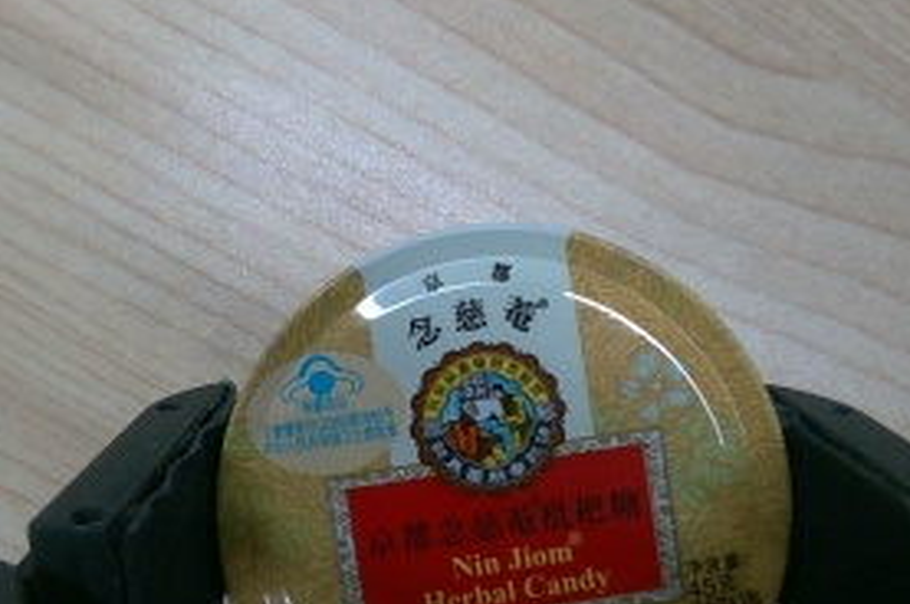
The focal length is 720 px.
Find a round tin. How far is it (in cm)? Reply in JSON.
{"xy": [504, 507], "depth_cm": 7.5}
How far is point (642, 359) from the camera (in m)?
0.07
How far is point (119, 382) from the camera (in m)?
0.11
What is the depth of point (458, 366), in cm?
7.5
